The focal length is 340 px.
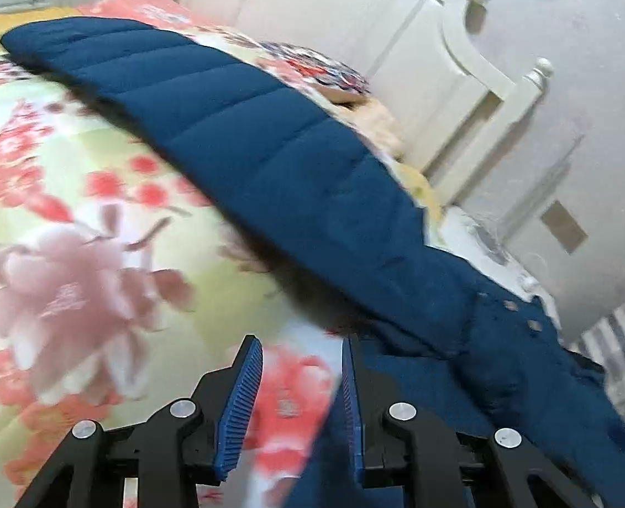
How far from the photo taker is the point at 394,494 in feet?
0.442

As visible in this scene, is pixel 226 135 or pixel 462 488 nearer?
pixel 462 488

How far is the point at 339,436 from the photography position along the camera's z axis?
0.150 m

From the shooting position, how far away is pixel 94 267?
121 mm

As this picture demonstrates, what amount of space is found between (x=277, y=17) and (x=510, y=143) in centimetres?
89.4

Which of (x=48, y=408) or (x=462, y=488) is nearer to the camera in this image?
(x=462, y=488)

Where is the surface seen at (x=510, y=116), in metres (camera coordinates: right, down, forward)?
(0.550, -0.389, 0.786)

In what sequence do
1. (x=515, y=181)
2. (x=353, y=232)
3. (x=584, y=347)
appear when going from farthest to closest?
(x=515, y=181)
(x=584, y=347)
(x=353, y=232)

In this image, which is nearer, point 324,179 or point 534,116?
point 324,179

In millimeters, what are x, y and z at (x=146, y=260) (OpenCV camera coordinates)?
(-74, 3, 139)

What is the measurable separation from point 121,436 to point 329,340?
152 millimetres

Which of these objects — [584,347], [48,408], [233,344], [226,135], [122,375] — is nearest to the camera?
[48,408]

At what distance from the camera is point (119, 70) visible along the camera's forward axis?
18.1 cm

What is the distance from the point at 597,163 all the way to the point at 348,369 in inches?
43.69

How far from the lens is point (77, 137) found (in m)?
0.146

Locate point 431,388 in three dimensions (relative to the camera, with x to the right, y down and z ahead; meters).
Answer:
(0.076, 0.085, 0.196)

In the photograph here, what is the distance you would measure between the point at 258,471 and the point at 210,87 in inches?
9.25

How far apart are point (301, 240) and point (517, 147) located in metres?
0.969

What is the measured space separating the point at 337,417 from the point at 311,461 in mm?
31

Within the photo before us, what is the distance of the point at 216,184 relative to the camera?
172 mm

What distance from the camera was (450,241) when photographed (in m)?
0.799

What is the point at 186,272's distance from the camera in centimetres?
15.2

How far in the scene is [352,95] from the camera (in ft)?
2.565
